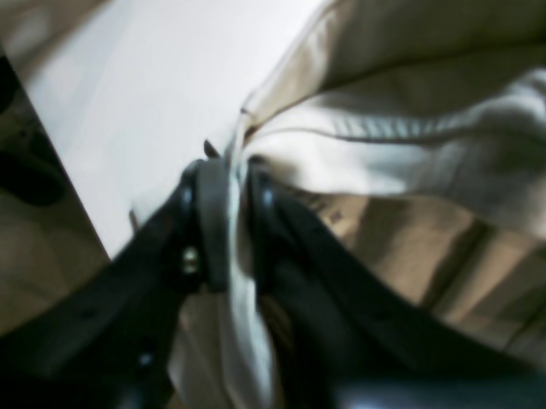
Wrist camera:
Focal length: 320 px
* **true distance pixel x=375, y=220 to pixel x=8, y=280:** 120.9 cm
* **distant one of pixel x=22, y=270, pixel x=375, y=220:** Pixel x=22, y=270
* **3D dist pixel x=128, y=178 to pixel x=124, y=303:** 14.8 cm
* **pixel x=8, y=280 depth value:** 93.2 cm
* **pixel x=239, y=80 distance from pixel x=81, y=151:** 10.9 cm
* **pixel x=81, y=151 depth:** 18.8 cm
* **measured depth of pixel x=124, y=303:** 5.8 cm
